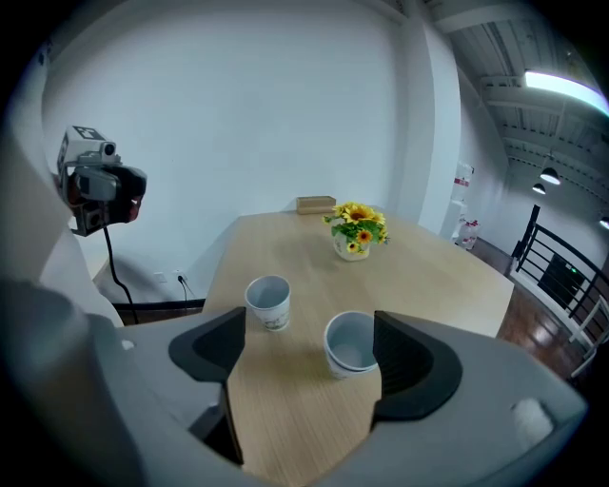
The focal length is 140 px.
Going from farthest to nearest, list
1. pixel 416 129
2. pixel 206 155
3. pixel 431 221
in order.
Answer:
pixel 431 221
pixel 416 129
pixel 206 155

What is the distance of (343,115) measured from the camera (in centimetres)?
71.0

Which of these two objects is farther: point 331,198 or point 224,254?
point 331,198

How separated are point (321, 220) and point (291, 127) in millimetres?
561

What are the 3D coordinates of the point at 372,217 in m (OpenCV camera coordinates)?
(0.182, -0.068, 0.367)

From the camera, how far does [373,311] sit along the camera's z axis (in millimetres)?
273

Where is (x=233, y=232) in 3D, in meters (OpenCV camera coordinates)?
(-0.334, -0.045, 0.625)

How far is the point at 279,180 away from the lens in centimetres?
81.3

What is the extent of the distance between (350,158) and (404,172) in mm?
544

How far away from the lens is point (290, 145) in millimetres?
734

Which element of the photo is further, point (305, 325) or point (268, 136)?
point (268, 136)

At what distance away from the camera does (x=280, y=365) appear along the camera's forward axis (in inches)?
7.31

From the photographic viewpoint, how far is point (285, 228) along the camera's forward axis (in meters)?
0.653

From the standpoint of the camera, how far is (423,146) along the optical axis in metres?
0.760

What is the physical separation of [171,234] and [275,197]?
750mm

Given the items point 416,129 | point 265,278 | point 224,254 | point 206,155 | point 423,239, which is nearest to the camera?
point 265,278

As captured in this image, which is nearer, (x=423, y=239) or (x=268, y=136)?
(x=423, y=239)

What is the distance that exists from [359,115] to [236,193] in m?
0.934

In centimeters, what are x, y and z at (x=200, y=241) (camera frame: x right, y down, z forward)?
(-70.6, -0.7, 83.9)

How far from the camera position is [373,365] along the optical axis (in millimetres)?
121

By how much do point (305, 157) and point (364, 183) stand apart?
47.2cm

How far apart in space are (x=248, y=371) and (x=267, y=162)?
0.888m

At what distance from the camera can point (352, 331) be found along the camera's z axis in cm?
18.4
